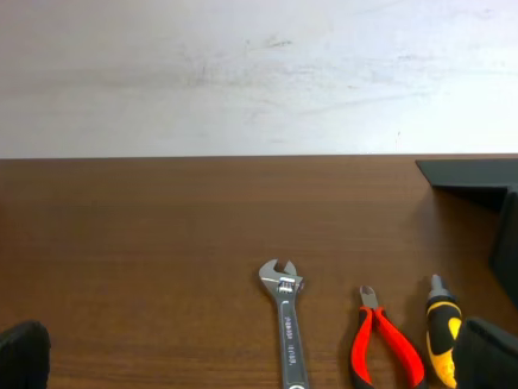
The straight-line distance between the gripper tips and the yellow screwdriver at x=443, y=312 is 0.24 m.
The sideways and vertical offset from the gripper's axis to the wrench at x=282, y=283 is 0.02 m right and 0.14 m down.
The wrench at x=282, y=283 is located 0.26 m from the end effector's fingertips.
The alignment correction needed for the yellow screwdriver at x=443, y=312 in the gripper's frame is 0.14 m right and 0.13 m down.
